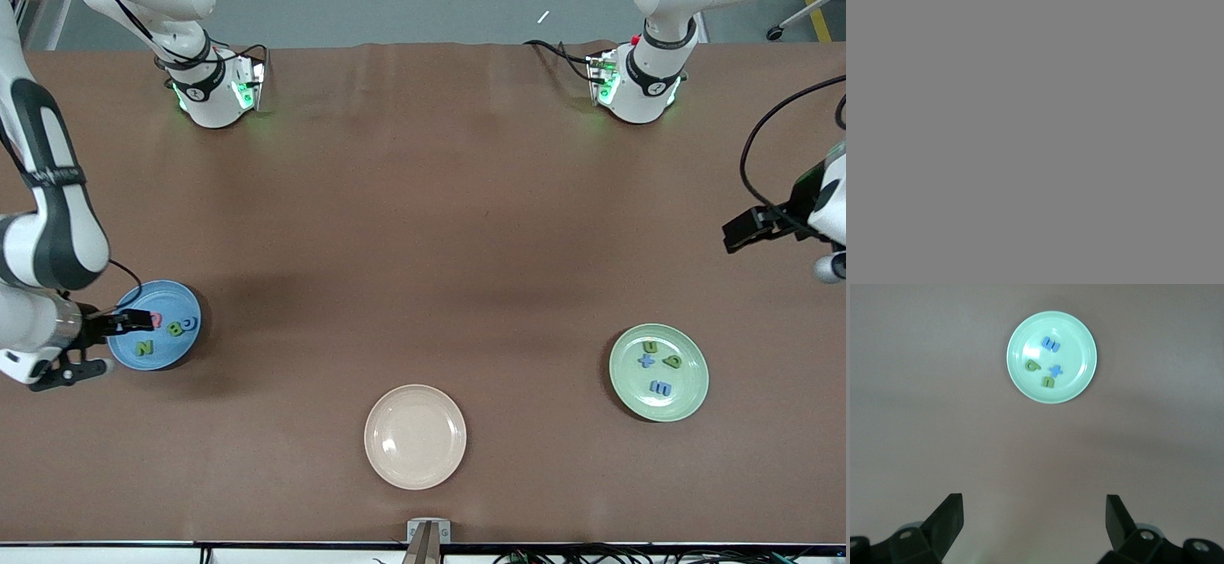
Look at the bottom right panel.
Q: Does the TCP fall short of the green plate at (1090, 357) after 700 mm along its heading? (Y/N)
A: N
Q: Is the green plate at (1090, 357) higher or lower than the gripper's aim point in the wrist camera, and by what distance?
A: up: 159 mm
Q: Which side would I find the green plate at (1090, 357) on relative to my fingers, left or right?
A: right
